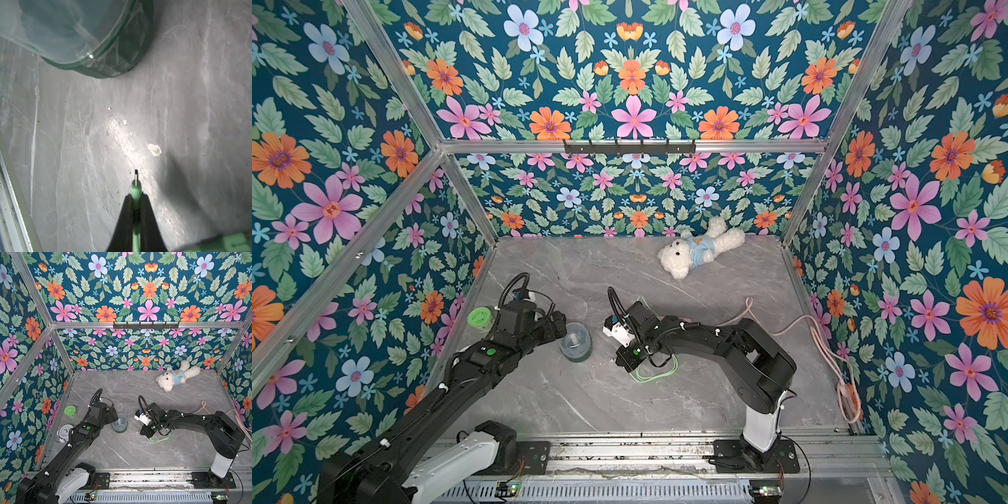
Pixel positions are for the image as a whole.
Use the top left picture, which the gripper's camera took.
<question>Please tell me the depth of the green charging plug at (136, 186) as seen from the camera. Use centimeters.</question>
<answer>The depth is 8.8 cm.</answer>
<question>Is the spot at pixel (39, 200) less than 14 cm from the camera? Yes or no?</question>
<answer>no</answer>
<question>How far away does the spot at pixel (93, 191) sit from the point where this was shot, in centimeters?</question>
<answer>I'd estimate 14.7 cm.</answer>
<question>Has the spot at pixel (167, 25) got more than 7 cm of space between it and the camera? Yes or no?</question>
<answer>yes</answer>
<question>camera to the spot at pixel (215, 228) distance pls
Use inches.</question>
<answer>About 3.9 in from the camera.</answer>
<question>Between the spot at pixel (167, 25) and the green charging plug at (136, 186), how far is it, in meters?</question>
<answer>0.118 m or so.</answer>
